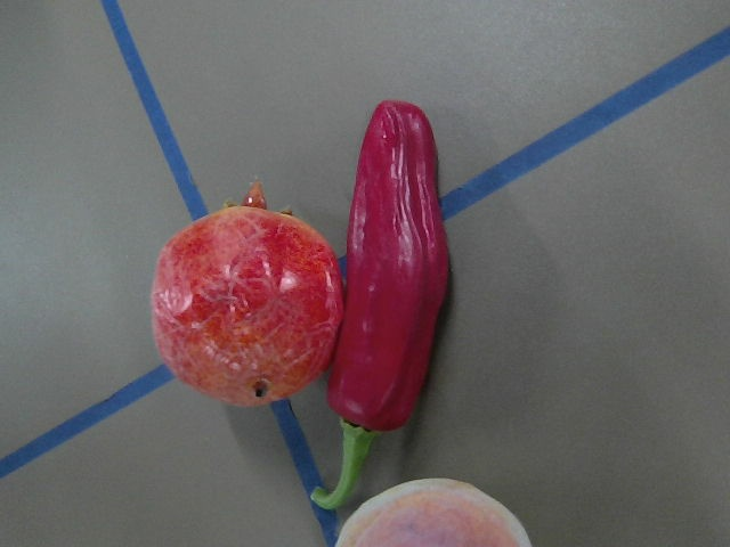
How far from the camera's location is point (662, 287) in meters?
0.199

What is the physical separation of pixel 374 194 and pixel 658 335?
12.1 cm

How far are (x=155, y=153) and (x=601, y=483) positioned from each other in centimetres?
26.6

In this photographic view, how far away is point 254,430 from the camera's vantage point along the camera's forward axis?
0.828 feet

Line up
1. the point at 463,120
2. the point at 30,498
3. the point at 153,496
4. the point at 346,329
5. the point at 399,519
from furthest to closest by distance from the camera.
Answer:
the point at 30,498 → the point at 153,496 → the point at 463,120 → the point at 346,329 → the point at 399,519

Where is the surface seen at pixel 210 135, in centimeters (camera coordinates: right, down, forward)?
(-8.1, -7.2, 27.7)

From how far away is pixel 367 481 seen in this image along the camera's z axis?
0.230 metres

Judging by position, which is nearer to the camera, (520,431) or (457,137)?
(520,431)

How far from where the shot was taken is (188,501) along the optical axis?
261mm

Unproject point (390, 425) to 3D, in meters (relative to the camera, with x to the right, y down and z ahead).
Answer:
(0.010, 0.059, 0.202)

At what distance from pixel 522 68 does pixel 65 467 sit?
0.311m

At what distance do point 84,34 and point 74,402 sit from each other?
21.7 cm

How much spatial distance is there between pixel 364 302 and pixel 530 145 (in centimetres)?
9.7

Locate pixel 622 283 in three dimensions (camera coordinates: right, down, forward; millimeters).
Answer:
(99, 4, 203)

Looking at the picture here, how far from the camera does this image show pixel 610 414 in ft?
0.659

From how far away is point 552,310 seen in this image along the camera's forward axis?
0.692 feet

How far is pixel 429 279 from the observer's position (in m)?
0.203

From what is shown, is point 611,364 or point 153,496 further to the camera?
point 153,496

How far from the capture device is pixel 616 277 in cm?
20.4

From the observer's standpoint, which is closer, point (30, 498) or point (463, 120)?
point (463, 120)

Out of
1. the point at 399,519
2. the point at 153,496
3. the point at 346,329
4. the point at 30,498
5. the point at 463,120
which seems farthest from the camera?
the point at 30,498

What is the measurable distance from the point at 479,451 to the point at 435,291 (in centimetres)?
7.0

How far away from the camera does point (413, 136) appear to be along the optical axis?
0.218 metres
